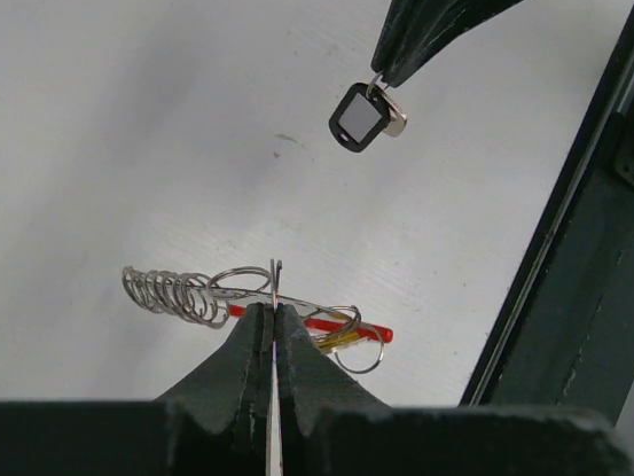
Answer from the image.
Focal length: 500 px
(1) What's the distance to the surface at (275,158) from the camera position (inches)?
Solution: about 15.3 inches
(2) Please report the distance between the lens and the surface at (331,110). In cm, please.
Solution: about 40.9 centimetres
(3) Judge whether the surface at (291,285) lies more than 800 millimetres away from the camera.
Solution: no
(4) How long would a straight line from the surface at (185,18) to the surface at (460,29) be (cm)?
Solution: about 26.0 centimetres
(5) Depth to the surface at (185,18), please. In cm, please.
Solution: about 37.9 centimetres
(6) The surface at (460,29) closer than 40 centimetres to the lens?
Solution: yes
